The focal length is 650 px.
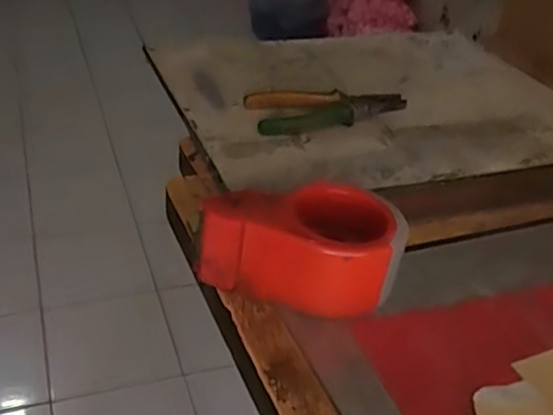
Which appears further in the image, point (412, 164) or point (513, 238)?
point (412, 164)

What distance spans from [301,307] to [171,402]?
111.2 centimetres

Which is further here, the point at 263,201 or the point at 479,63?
the point at 479,63

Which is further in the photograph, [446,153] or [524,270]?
[446,153]

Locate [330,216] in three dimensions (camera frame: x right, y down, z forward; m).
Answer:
(0.038, 0.006, 0.457)

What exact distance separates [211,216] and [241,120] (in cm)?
24.9

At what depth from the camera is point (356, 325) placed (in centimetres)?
44.4

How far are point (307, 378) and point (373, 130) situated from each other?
0.345 meters

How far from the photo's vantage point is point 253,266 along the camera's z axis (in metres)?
0.445

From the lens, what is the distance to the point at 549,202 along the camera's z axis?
0.614 metres

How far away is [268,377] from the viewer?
0.408m

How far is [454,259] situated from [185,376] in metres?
1.081

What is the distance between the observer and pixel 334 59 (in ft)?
2.879

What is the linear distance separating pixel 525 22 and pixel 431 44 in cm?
14.7

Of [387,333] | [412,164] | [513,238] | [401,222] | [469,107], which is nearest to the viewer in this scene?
[387,333]

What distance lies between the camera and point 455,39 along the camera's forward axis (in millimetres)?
959

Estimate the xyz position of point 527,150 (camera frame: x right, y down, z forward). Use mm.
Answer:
(263, -59, 687)

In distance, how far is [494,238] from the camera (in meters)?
0.558

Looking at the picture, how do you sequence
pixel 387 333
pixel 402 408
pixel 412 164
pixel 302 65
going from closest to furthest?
1. pixel 402 408
2. pixel 387 333
3. pixel 412 164
4. pixel 302 65

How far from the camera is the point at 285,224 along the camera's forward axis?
17.86 inches

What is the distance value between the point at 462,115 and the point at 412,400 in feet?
1.443

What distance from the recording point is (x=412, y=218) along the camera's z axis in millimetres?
556

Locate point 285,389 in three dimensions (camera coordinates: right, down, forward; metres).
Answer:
(0.005, 0.112, 0.399)
